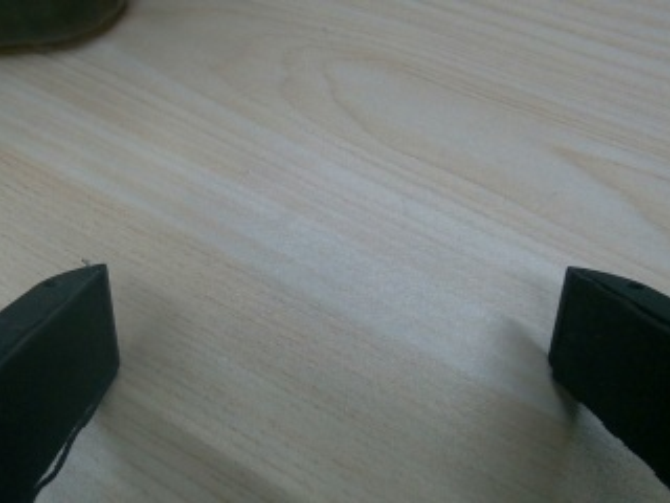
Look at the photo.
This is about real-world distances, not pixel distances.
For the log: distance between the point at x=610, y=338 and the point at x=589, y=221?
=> approximately 5.2 centimetres
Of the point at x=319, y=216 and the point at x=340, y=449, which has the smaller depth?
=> the point at x=340, y=449
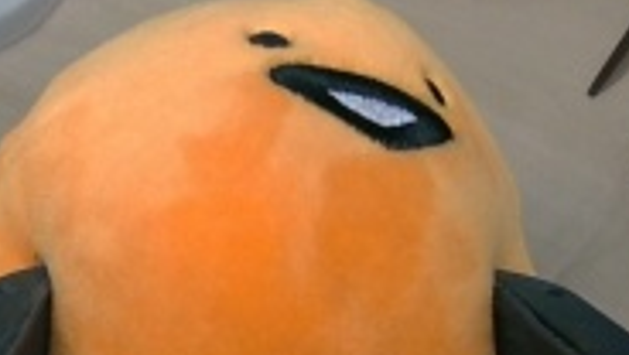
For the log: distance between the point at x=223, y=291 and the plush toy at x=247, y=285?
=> approximately 0.3 centimetres
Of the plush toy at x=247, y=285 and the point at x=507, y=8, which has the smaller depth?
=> the plush toy at x=247, y=285
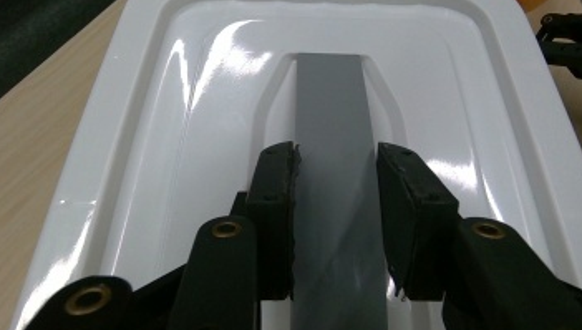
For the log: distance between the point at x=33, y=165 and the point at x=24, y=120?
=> approximately 5.7 centimetres
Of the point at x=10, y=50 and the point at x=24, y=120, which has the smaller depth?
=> the point at x=24, y=120
